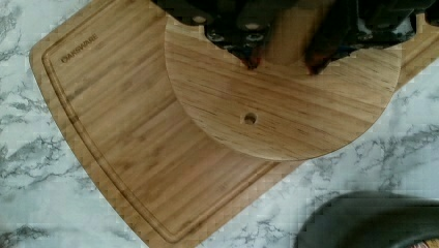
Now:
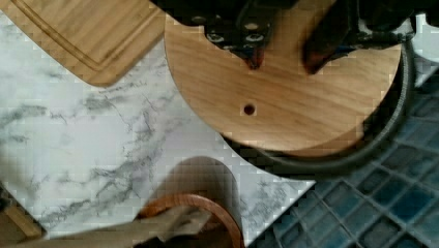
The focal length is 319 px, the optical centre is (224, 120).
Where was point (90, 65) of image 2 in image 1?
[163, 235]
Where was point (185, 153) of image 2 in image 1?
out of view
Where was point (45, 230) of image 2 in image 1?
out of view
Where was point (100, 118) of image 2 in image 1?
out of view
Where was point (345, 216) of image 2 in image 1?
out of view
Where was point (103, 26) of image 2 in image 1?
[183, 194]
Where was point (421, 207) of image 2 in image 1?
out of view
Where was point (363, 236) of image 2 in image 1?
out of view
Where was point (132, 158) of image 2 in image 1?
out of view
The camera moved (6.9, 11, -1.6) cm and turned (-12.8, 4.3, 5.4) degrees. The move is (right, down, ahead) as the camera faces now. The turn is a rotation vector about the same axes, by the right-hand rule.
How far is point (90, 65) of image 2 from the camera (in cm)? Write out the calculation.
In image 1: (163, 235)
Lens distortion: small
With the camera's turn undone = (163, 235) rotated by (12.8, -4.3, -5.4) degrees = (149, 167)
Disparity in y = 167 − 65 = 102 px
Pixels from centre = 167 − 120 = 47 px
Depth = (focal length × move down − pixels from centre × move ahead) / disparity = (319 × 11 − 47 × (-1.6)) / 102 = (3509 − (-75.2)) / 102 = 3584.2 / 102 = 35.1 cm
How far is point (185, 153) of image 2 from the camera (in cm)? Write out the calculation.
In image 1: out of view, so can't triangulate
Estimated depth ≈ 37.7 cm
